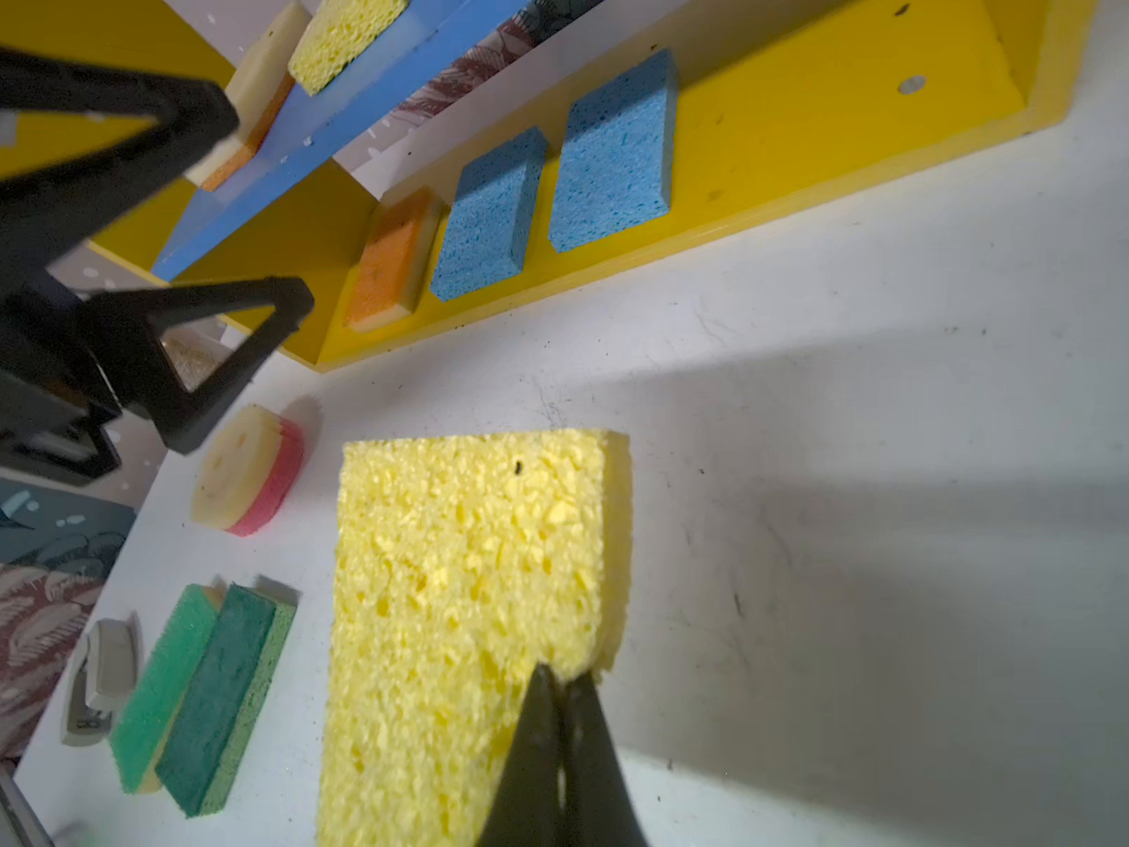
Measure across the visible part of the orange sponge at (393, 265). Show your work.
Real span: about 11.8 cm
Edge pixels: (377, 327), (412, 195)
Apparent span = sqrt((412 - 377)^2 + (327 - 195)^2) = 137 px
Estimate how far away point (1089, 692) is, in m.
0.125
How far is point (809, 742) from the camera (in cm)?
15.2
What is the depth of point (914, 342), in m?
0.180
